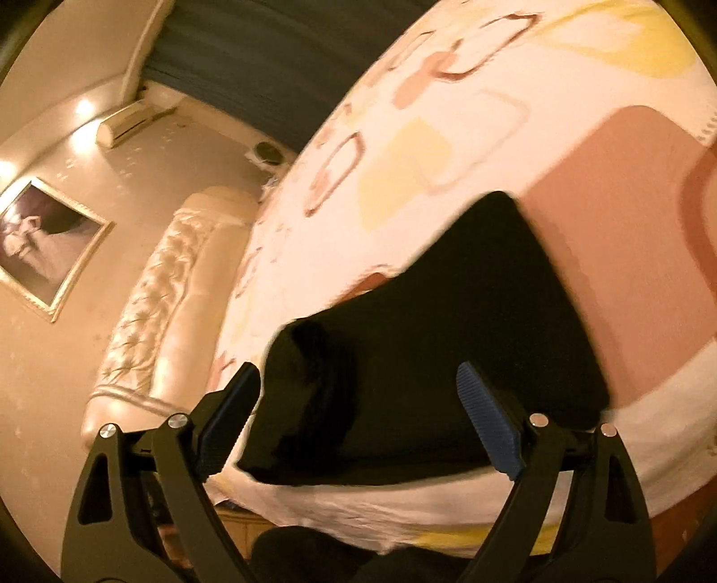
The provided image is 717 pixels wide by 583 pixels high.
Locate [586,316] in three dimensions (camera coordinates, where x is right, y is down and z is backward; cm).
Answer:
(14.1, 1.8, -12.8)

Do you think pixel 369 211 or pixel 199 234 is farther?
pixel 199 234

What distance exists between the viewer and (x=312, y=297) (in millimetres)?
485

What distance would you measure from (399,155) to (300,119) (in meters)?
2.76

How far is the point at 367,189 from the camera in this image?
0.47 metres

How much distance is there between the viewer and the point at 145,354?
3.246ft

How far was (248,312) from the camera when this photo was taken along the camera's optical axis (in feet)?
2.92

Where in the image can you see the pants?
(430,359)

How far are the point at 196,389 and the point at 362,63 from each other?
2938 millimetres

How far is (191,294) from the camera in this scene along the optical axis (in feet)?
4.21

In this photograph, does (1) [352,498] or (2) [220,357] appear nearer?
(1) [352,498]

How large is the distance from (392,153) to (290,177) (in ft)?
3.64

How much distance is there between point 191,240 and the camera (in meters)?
1.50

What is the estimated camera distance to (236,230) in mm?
1680

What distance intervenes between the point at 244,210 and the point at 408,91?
1.61m

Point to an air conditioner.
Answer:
[135, 121]

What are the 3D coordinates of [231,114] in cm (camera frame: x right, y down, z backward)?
(-146.2, -197.7, -244.9)

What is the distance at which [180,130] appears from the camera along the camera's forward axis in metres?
2.29

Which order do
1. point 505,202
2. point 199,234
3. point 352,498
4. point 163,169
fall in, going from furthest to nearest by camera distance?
point 163,169 > point 199,234 > point 352,498 > point 505,202
